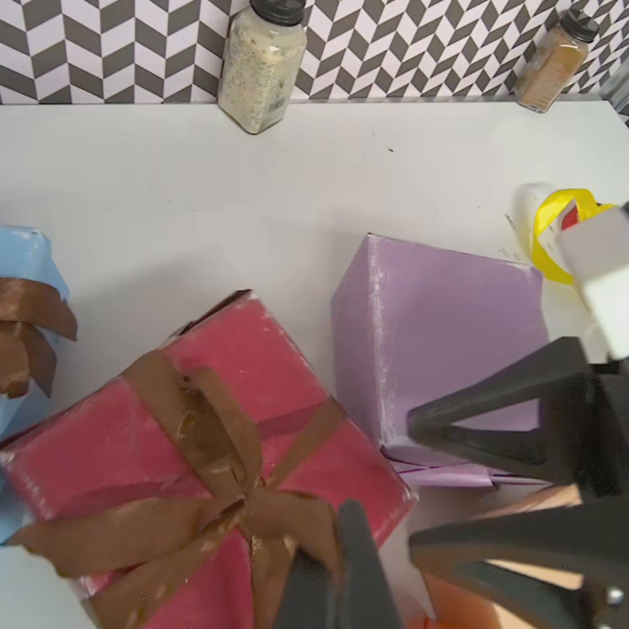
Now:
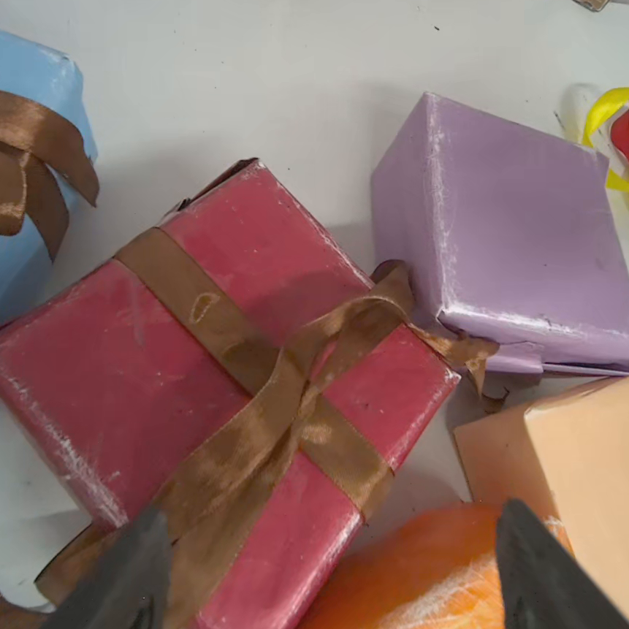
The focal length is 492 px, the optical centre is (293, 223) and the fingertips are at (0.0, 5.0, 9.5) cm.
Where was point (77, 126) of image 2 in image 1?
[53, 285]
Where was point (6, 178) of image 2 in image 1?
[9, 353]
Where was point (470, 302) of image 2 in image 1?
[407, 434]
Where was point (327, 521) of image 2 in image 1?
out of view
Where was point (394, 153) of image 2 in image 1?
[347, 284]
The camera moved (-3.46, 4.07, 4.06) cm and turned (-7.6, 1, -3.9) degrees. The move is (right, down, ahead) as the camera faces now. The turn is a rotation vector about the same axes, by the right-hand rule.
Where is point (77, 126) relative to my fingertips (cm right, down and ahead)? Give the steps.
Same point in image 1: (53, 285)
Lens distortion: small, but non-square pixels can throw off triangulation
Estimated depth ≈ 22.8 cm
Right of the camera ≈ -10.1 cm
Down from the camera ≈ -4.2 cm
Offset = (right, down, depth) - fingertips = (-10.1, -4.2, 22.8) - (0.0, 5.0, 9.5) = (-10.1, -9.2, 13.3) cm
Between the fingers? no
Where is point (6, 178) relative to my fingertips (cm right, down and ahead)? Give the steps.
Same point in image 1: (9, 353)
Lens distortion: small, but non-square pixels can throw off triangulation
Estimated depth ≈ 17.8 cm
Right of the camera ≈ -10.5 cm
Down from the camera ≈ -1.5 cm
Offset = (right, down, depth) - fingertips = (-10.5, -1.5, 17.8) - (0.0, 5.0, 9.5) = (-10.5, -6.5, 8.3) cm
Between the fingers? no
